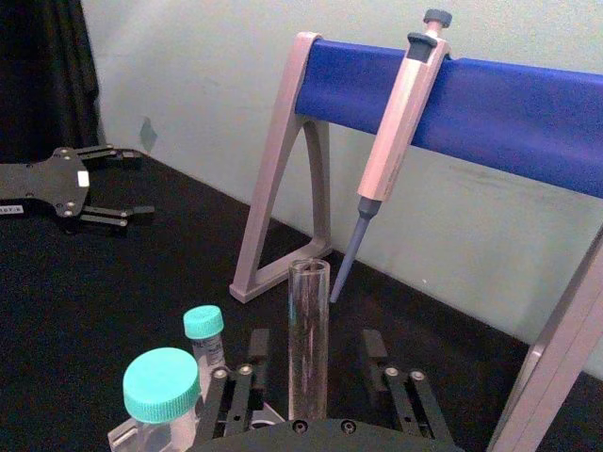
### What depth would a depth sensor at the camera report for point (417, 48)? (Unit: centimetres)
24.6 centimetres

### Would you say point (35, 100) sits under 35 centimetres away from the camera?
No

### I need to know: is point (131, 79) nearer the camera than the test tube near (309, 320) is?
No

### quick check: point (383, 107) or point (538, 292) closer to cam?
Point (383, 107)

